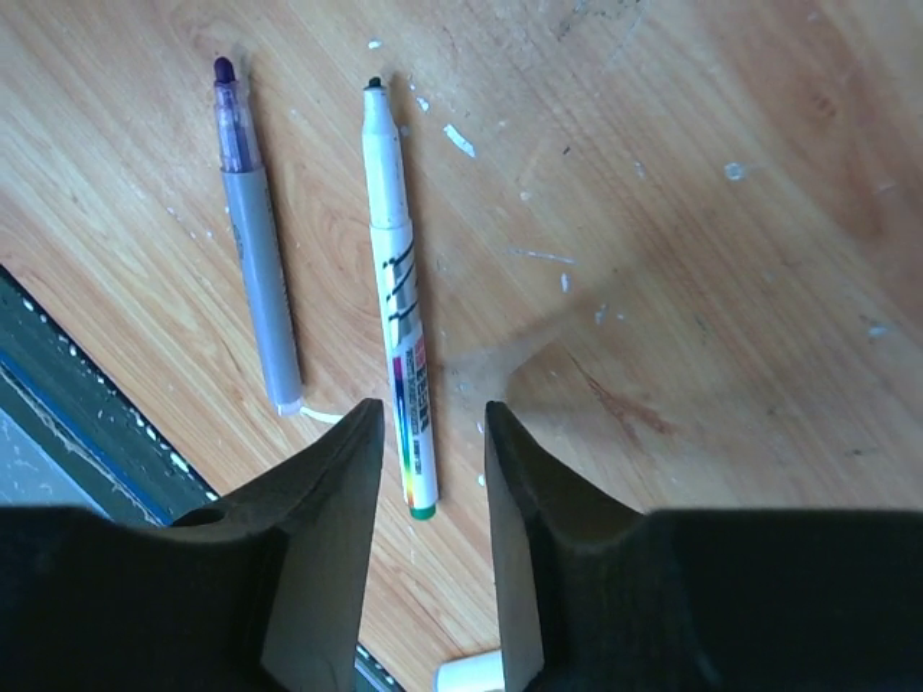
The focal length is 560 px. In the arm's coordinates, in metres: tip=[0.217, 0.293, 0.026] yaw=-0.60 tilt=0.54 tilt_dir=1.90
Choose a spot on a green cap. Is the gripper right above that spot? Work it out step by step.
Green cap: pixel (421, 512)
Where the gripper would land: (453, 391)
Offset right in the picture: about -0.007 m
Offset up in the picture: about -0.045 m
Picture right, in the arm's axes = (cos(yaw), sin(yaw)) = (cos(-0.60), sin(-0.60)) = (0.825, -0.565)
Picture up, in the arm's axes = (-sin(yaw), cos(yaw)) = (0.565, 0.825)
Move = offset right * picture right + offset up * picture up = -0.007 * (0.825, -0.565) + (-0.045) * (0.565, 0.825) = (-0.031, -0.033) m
Goal = tip + move = (0.217, 0.293) + (-0.031, -0.033) = (0.186, 0.260) m
Length of the move = sqrt((-0.031)^2 + (-0.033)^2) = 0.045 m
Lined up (within 0.02 m)? 0.045 >= 0.02, so no
